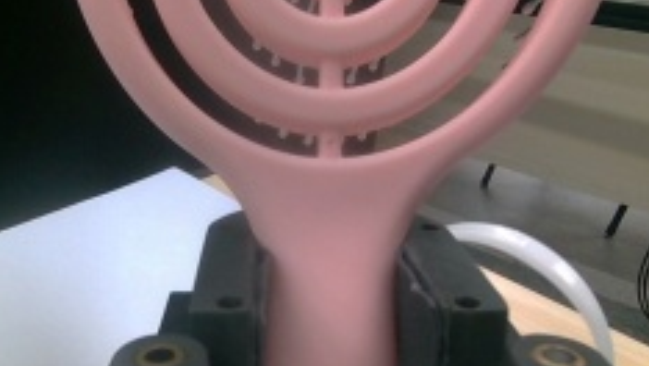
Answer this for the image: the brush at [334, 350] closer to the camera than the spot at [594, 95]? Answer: Yes.
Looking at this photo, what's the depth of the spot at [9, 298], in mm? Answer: Approx. 410 millimetres.
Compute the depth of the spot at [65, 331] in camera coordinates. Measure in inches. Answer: Approx. 14.9 inches.
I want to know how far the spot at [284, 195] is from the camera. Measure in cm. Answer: Approx. 8.7 centimetres.
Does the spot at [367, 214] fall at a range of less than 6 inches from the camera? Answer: Yes.
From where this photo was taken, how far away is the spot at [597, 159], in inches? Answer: Approx. 56.3 inches.
